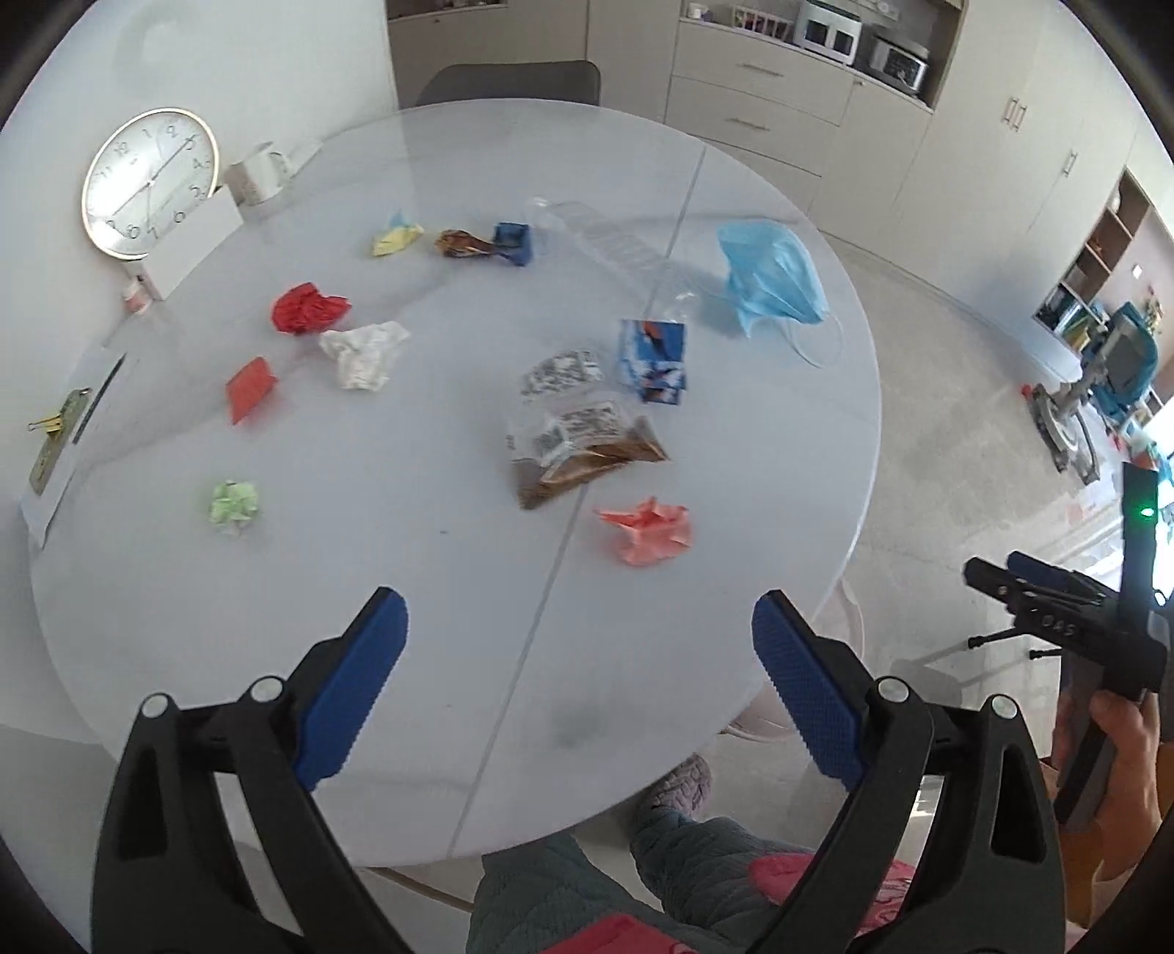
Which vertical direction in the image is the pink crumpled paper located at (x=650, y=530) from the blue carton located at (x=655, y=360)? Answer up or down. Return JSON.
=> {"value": "down"}
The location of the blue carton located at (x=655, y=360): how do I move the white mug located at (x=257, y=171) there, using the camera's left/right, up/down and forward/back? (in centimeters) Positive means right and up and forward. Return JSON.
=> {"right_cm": 59.6, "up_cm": -42.9, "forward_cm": -15.3}
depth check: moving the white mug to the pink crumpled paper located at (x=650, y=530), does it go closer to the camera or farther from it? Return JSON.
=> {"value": "closer"}
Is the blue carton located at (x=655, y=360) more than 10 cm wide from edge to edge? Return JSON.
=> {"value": false}
